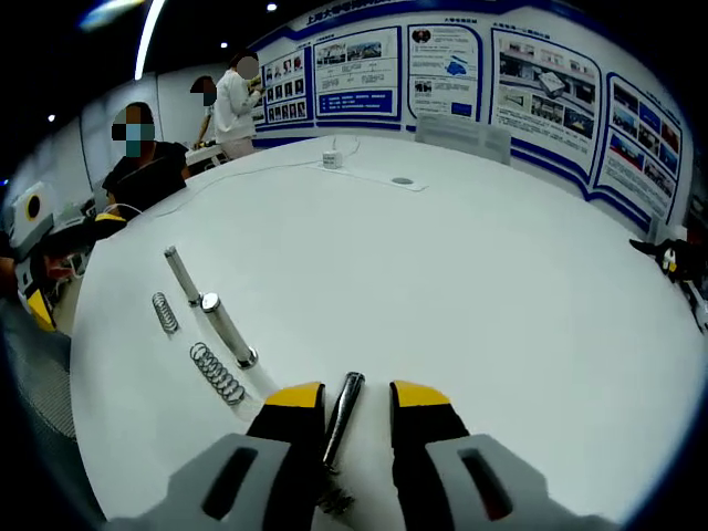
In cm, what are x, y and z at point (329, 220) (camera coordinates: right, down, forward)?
(-3.6, -6.6, 28.3)

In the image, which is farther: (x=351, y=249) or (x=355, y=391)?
(x=351, y=249)

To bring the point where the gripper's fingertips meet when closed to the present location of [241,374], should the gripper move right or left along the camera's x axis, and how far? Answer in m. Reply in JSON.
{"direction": "left", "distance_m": 0.080}

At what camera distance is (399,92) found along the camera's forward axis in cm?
168.1

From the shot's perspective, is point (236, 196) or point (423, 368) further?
point (236, 196)

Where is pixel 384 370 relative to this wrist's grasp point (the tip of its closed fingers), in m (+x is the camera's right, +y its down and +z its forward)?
(0.012, -0.002, 0.009)

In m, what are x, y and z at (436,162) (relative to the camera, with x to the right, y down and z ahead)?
(0.218, -0.311, 0.570)

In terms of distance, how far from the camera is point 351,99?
2008mm

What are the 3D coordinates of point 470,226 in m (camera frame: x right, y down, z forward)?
(0.149, -0.063, 0.278)

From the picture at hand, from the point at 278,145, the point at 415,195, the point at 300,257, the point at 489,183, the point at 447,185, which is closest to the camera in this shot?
the point at 300,257

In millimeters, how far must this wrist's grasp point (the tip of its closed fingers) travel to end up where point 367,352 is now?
22

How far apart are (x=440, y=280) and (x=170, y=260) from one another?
0.753 feet

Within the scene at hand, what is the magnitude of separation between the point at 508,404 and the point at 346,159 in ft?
1.954

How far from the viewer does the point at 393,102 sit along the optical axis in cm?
179.3

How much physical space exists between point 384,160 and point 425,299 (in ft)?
1.560

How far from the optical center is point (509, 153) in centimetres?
74.5

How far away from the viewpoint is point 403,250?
0.232 metres

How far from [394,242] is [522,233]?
0.656 feet

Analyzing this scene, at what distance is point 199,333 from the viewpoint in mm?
150

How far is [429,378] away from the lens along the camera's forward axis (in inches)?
5.05

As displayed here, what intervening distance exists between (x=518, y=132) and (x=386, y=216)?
190.7 cm

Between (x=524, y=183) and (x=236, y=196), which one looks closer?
(x=236, y=196)

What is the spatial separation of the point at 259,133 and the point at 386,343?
4.340 metres

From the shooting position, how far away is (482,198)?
1.194ft

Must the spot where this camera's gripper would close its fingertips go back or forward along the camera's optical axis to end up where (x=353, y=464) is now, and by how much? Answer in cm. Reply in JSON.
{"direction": "back", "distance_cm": 3.6}

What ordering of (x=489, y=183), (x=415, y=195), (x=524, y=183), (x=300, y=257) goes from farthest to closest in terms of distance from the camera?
(x=524, y=183) → (x=489, y=183) → (x=415, y=195) → (x=300, y=257)

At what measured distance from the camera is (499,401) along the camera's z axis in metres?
0.110
